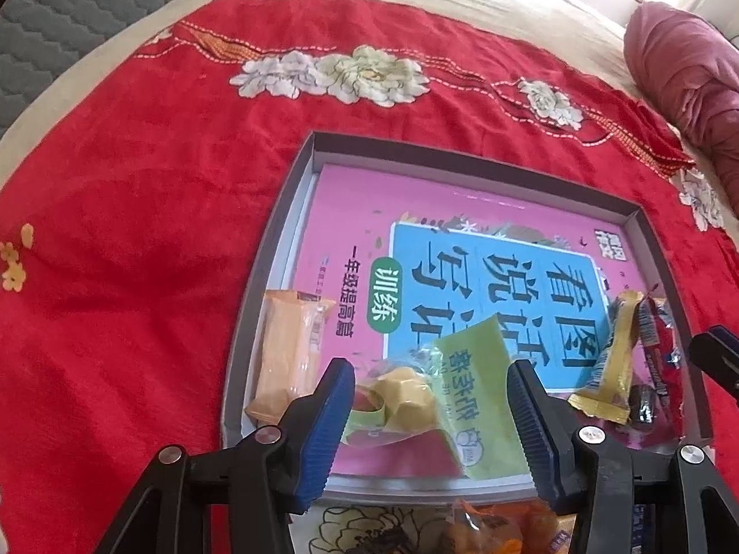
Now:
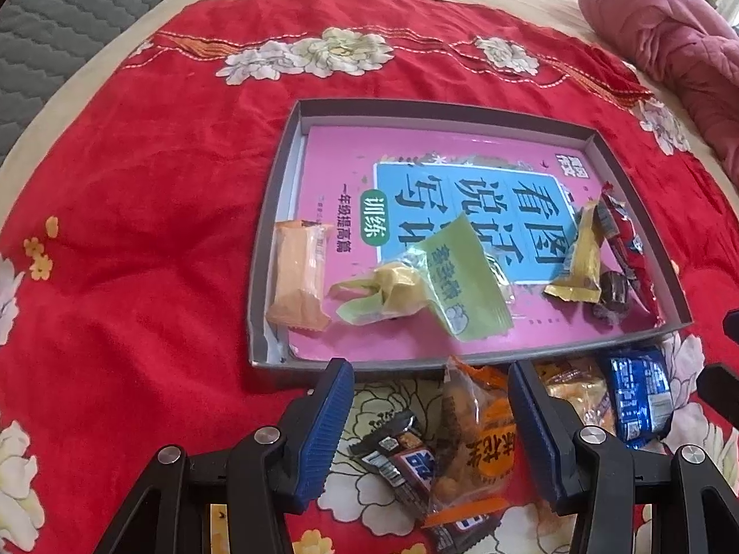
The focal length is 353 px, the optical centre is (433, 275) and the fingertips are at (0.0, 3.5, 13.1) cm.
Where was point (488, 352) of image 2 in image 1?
[501, 486]
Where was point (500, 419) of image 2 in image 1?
out of view
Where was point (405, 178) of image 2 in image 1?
[426, 246]
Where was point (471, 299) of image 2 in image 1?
[490, 426]
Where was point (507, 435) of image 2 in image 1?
out of view
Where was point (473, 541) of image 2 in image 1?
out of view
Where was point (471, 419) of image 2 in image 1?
out of view
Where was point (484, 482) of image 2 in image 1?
out of view
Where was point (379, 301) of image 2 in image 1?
[381, 418]
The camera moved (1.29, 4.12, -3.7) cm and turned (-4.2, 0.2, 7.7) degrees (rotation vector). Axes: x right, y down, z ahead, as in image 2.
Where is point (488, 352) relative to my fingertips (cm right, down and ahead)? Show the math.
Same point in image 1: (501, 486)
Lens distortion: too large to triangulate
Depth ≈ 20.7 cm
Right of the camera = (x - centre x) * depth / focal length = (488 - 433) * 20.7 / 353 = 3.2 cm
Down from the camera = (y - centre y) * depth / focal length = (352 - 275) * 20.7 / 353 = 4.5 cm
From the fingertips = (right, down, depth) - fingertips = (3.2, 4.5, 20.7) - (0.0, 3.5, 13.1) = (3.2, 1.0, 7.6) cm
Would closing now pinch that exact spot? no
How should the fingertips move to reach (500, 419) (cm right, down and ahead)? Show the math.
Same point in image 1: out of view, so can't triangulate
Depth ≈ 16.1 cm
Right of the camera ≈ 3.3 cm
Down from the camera ≈ 7.0 cm
From the fingertips = (right, down, depth) - fingertips = (3.3, 7.0, 16.1) - (0.0, 3.5, 13.1) = (3.3, 3.5, 3.0) cm
Would closing now pinch that exact spot? no
